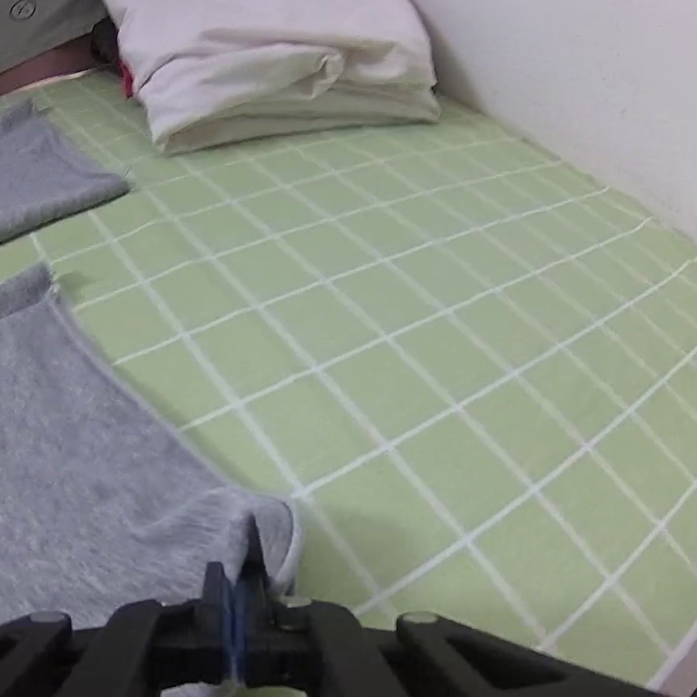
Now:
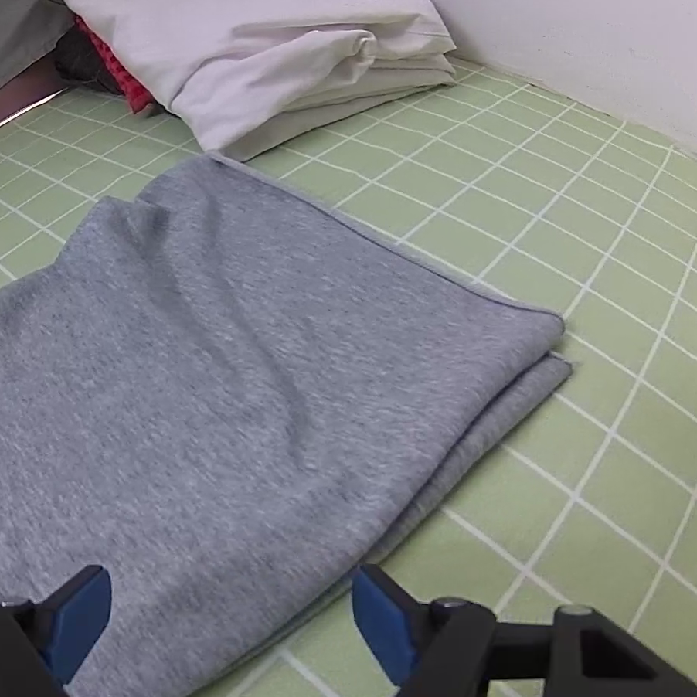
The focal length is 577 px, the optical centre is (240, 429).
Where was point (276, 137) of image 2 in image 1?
[223, 136]
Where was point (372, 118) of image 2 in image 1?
[328, 136]
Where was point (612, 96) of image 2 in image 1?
[599, 158]
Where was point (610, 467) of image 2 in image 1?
[362, 479]
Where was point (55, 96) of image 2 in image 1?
[85, 73]
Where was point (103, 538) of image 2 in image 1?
out of view
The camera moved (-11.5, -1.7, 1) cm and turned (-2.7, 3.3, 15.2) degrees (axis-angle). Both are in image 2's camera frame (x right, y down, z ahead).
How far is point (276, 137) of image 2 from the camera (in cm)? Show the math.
In image 1: (223, 136)
Lens distortion: too large to triangulate
Depth by eye ≈ 34.9 cm
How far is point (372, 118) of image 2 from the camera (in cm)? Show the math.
In image 1: (328, 136)
Lens distortion: too large to triangulate
Depth by eye ≈ 37.0 cm
